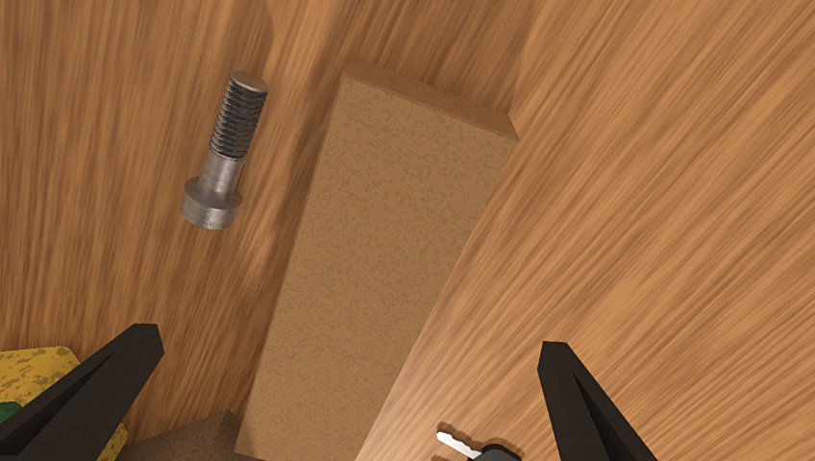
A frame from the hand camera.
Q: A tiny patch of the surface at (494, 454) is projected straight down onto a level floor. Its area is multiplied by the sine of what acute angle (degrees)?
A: approximately 89°
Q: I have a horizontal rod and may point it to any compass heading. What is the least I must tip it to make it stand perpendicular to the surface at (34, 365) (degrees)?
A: approximately 0°
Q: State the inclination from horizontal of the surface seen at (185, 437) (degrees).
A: approximately 90°
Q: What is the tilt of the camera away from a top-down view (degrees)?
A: approximately 31°
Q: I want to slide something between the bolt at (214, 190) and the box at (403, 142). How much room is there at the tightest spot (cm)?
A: approximately 2.1 cm
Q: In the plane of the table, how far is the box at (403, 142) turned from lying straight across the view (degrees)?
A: approximately 70°
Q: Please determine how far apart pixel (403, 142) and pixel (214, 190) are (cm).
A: approximately 6.5 cm
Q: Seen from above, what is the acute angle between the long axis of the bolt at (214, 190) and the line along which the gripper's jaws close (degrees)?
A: approximately 65°
